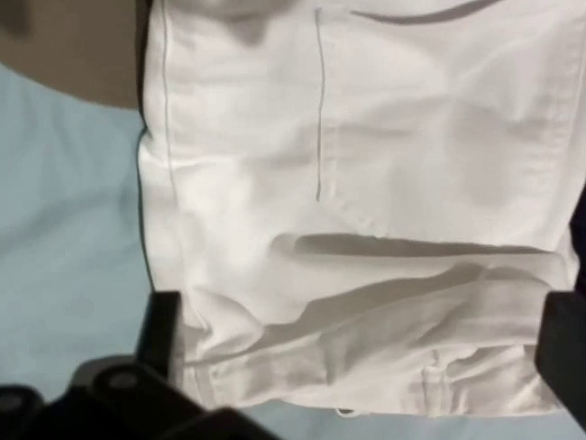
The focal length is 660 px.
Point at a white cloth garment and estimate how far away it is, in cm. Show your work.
Location: (376, 55)
Endpoints: (140, 154), (585, 174)
Apparent size = √((585 − 140)² + (174 − 154)²) = 445 px
True size ≈ 22.9 cm
Depth = focal length × true size / apparent size = 660 × 22.9 / 445 = 34.0 cm
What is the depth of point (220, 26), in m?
0.304
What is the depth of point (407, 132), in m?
0.345
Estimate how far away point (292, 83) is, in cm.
32.9
